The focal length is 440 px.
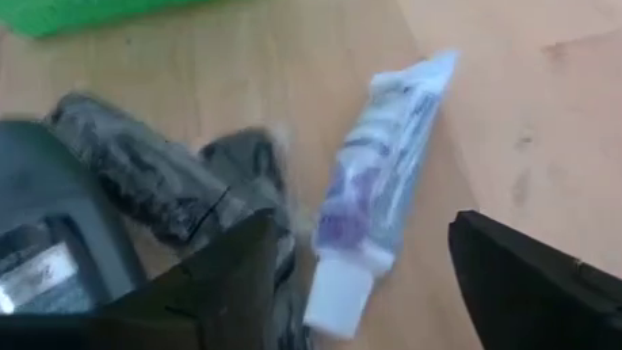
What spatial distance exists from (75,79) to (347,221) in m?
0.144

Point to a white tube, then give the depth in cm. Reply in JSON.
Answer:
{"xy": [378, 187], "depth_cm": 13.4}

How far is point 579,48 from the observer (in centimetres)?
17.0

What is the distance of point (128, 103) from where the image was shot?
0.615 ft

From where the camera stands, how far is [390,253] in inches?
5.09

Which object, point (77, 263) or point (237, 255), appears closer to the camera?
point (237, 255)

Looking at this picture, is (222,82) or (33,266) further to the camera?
(222,82)

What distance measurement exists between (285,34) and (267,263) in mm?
125

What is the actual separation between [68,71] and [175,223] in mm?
102

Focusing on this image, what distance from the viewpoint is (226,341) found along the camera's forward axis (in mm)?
72

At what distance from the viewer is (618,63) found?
0.541 ft

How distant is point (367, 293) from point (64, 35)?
0.185 metres

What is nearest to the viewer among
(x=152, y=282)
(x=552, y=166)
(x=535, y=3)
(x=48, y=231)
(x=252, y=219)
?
(x=152, y=282)

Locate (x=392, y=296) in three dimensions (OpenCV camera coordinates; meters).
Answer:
(0.025, 0.037, 0.140)

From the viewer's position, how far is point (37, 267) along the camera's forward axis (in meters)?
0.120

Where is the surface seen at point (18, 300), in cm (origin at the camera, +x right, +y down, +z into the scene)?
(-7.5, 3.2, 11.8)

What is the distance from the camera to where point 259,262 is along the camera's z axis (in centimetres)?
9.0

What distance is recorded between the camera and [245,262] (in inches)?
3.15
